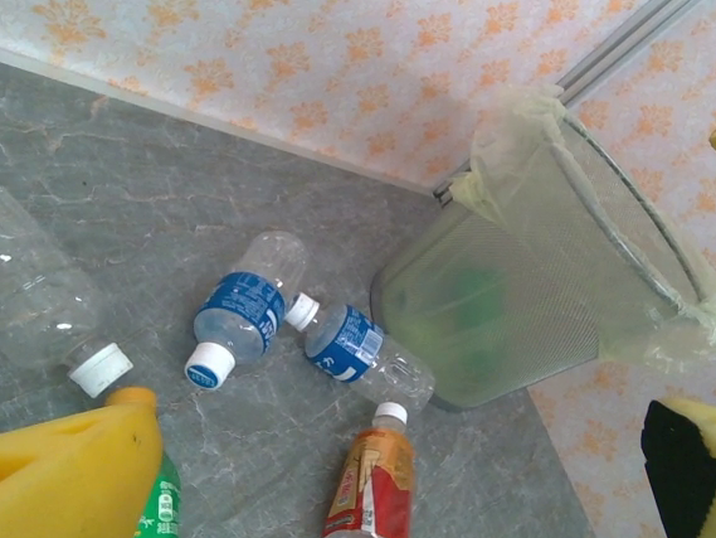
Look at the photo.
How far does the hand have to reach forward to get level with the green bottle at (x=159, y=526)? I'd say 101 millimeters.
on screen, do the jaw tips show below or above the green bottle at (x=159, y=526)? The jaw tips appear above the green bottle at (x=159, y=526) in the camera image.
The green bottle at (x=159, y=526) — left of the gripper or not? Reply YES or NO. YES.
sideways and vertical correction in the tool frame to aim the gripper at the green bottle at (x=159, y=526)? It's 129 millimeters left and 182 millimeters down in the gripper's frame.
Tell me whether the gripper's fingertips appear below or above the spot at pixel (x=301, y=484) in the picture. The gripper's fingertips appear above the spot at pixel (x=301, y=484) in the picture.
